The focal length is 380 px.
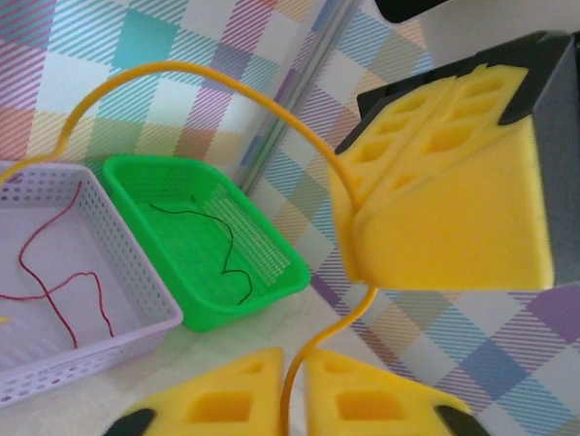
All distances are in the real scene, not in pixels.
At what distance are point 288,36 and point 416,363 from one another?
728mm

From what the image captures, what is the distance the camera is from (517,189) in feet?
0.218

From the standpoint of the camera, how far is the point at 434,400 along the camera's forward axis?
0.065 metres

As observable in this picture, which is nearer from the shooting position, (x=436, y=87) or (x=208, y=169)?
(x=436, y=87)

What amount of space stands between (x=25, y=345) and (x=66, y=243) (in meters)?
0.185

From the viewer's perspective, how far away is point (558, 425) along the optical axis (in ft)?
2.154

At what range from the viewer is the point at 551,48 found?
0.288 ft

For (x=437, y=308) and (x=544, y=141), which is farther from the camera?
(x=437, y=308)

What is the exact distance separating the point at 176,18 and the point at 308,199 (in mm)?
477

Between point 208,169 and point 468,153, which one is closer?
point 468,153

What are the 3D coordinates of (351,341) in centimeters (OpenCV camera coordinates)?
(12.4, 24.8, 76.2)

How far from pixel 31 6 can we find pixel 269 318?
0.566 metres

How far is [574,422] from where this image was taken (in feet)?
2.110

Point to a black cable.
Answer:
(232,236)

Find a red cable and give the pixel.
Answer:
[61, 284]

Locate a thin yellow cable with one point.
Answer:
(178, 66)

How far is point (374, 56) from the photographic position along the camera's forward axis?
2.604ft

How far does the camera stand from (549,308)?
2.136 ft

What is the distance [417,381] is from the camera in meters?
0.797

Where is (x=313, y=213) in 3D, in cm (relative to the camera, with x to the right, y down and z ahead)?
(5.7, -1.1, 91.4)
